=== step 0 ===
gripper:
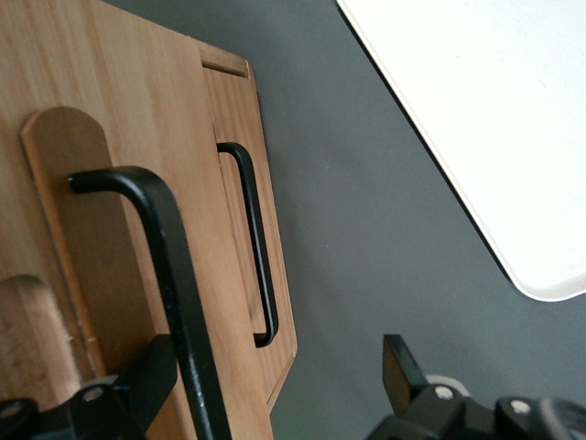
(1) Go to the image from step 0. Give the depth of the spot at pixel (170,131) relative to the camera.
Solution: Somewhere near 0.197 m.
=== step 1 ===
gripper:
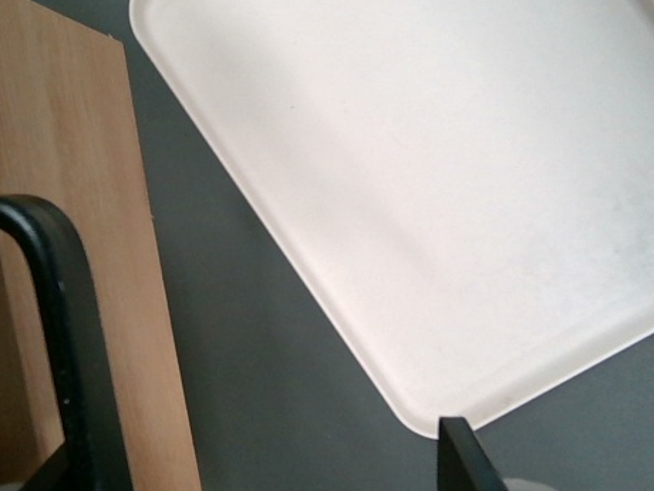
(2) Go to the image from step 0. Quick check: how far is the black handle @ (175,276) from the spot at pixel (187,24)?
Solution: Around 0.350 m.
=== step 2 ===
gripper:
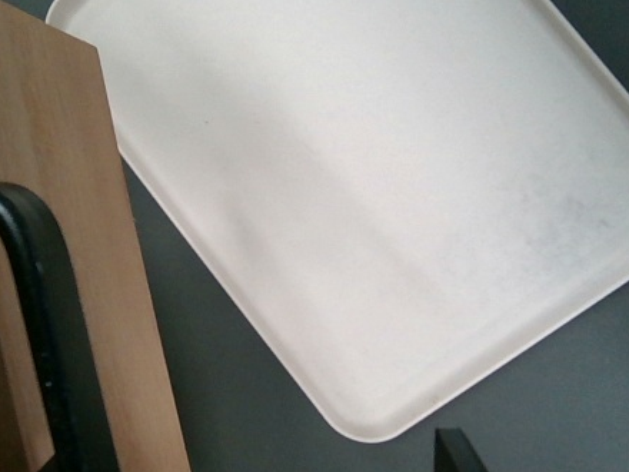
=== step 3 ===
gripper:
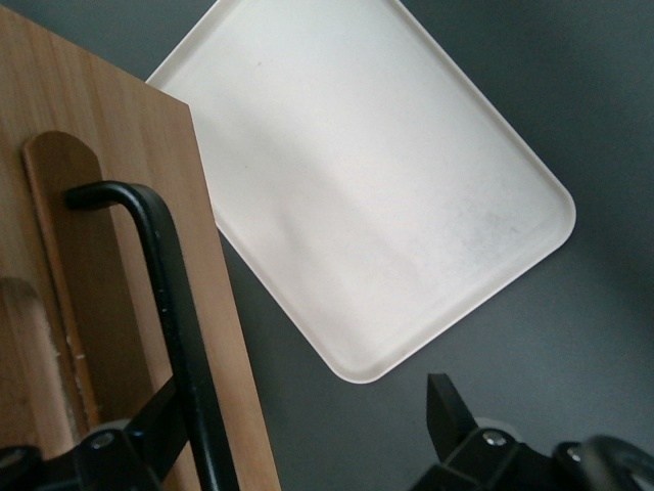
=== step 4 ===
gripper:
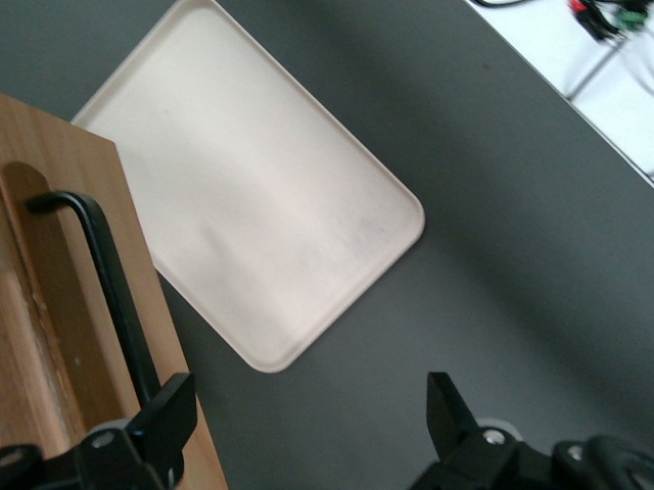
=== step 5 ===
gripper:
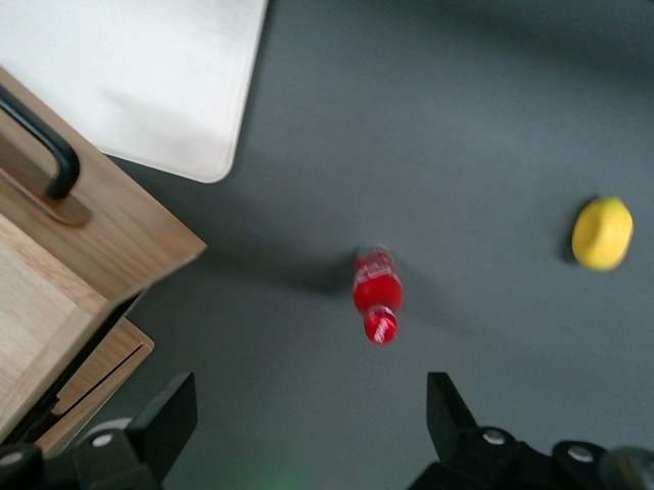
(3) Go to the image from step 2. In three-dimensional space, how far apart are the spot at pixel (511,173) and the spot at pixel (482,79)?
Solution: They're about 0.061 m apart.
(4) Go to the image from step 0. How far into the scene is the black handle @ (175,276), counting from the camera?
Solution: About 0.122 m from the camera.
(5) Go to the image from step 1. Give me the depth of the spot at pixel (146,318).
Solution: Roughly 0.217 m.
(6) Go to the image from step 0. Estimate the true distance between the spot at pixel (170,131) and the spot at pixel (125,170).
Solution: About 0.083 m, straight-line.
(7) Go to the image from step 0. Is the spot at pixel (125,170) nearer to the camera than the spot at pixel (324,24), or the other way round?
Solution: The spot at pixel (125,170), by the look of it.
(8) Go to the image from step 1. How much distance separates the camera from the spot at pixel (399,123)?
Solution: Looks like 0.360 m.
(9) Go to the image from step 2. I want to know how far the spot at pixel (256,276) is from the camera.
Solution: Approximately 0.385 m.
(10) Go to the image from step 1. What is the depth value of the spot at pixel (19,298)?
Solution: That's 0.147 m.
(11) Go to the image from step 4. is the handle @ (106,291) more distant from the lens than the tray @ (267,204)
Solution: no
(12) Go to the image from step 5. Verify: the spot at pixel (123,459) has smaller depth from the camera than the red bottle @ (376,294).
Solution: yes
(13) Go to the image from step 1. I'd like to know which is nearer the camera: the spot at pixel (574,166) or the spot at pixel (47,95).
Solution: The spot at pixel (47,95), it seems.
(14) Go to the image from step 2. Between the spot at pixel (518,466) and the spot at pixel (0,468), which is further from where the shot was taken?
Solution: The spot at pixel (518,466).
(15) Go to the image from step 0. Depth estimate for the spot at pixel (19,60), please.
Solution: About 0.118 m.
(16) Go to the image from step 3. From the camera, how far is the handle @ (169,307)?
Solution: Depth: 0.121 m.
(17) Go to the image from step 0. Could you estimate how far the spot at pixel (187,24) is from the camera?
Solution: About 0.375 m.
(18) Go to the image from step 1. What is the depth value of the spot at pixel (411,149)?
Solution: 0.361 m or so.
